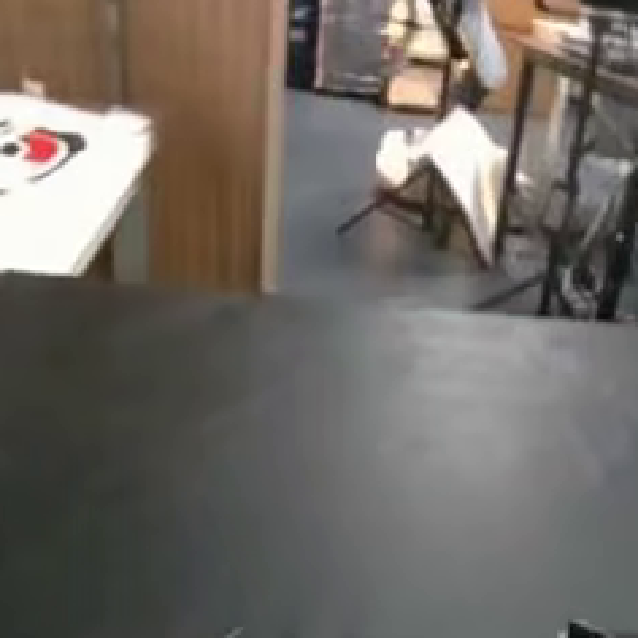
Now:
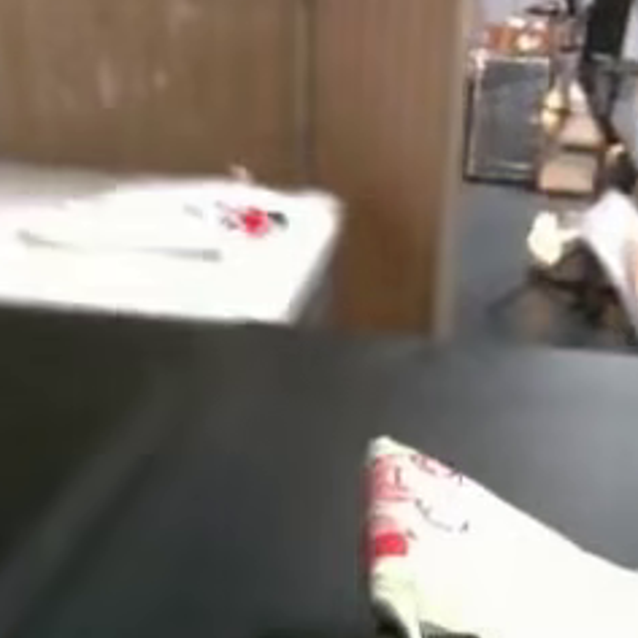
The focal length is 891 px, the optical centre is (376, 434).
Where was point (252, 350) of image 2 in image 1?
[33, 306]
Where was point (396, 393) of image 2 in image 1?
[195, 361]
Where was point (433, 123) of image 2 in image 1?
[253, 35]
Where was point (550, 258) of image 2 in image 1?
[397, 177]
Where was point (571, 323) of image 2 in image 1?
[419, 246]
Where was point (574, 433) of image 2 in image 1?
[390, 409]
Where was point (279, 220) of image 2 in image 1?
[76, 143]
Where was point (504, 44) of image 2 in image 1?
out of view
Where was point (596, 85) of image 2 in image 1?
out of view
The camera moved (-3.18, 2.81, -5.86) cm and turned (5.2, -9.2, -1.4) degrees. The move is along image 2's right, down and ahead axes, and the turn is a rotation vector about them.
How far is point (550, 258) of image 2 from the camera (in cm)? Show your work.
Match in image 1: (397, 177)
Lens distortion: small
Without the rotation = (397, 177) rotated by (-5.2, 9.2, 1.4) degrees = (545, 261)
Disparity in x = 545 − 550 = -5 px, too small to triangulate
Depth by eye ≈ 374.8 cm
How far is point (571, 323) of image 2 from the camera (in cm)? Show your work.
Match in image 1: (419, 246)
Lens distortion: small
Without the rotation = (419, 246) rotated by (-5.2, 9.2, 1.4) degrees = (567, 329)
Disparity in y = 329 − 323 = 6 px, too small to triangulate
Depth by eye ≈ 334.6 cm
